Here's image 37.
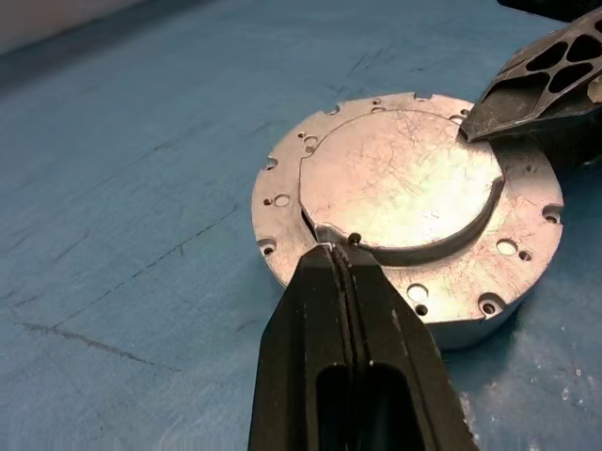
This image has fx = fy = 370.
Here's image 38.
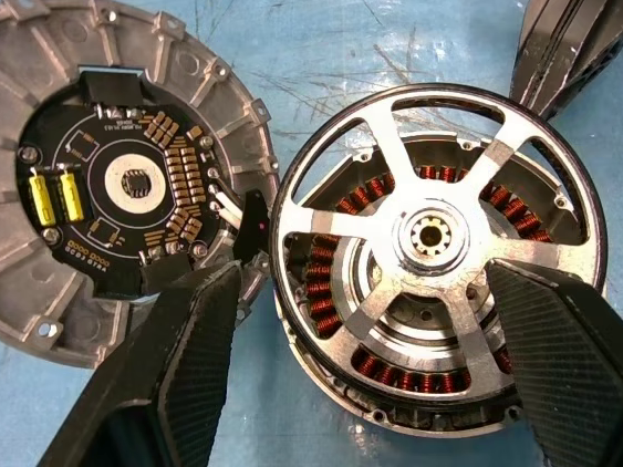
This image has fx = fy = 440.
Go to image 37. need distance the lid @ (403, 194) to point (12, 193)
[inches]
9.9
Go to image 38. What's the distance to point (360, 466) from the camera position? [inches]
5.4
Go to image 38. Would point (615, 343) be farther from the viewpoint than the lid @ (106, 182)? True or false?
false
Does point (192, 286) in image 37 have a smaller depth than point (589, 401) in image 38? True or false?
false
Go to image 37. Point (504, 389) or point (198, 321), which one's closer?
point (504, 389)
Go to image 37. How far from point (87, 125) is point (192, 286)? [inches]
8.1
